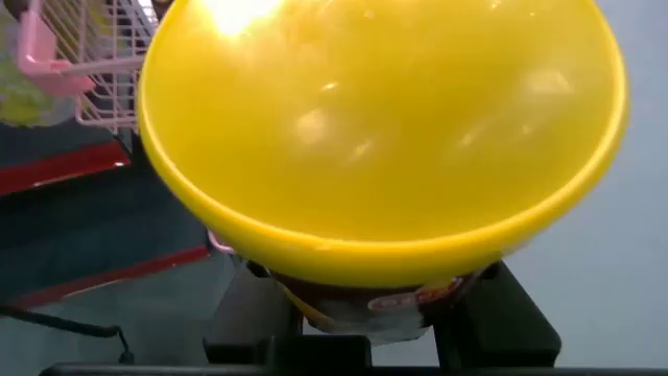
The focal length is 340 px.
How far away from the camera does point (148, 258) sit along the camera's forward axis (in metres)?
0.850

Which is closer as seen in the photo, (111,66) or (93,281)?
(111,66)

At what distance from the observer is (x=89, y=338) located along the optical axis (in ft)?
2.762

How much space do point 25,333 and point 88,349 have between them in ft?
0.504

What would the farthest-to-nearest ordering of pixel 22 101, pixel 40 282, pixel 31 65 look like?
1. pixel 40 282
2. pixel 22 101
3. pixel 31 65

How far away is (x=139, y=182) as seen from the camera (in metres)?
0.926

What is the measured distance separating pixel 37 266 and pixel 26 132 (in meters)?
0.490

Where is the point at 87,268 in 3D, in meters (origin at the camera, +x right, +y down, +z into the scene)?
(-0.597, 0.197, 0.835)

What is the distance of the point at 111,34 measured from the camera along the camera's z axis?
1.489ft

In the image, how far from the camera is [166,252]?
857 millimetres

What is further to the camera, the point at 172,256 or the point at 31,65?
the point at 172,256

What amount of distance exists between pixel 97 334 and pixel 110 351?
0.068 meters

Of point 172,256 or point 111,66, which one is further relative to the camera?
point 172,256

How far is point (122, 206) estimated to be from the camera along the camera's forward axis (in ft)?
2.937

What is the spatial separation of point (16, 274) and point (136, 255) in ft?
0.893

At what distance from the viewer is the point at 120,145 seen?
522 millimetres

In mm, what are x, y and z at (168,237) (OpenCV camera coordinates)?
(-413, 125, 870)

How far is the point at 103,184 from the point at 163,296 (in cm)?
34.3

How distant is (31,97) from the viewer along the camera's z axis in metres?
0.476

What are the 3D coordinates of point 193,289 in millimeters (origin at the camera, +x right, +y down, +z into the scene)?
(-365, 270, 909)

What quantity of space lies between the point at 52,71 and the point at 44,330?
84.4 centimetres

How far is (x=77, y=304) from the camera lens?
2.867 feet

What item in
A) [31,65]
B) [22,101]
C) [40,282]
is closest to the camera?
[31,65]
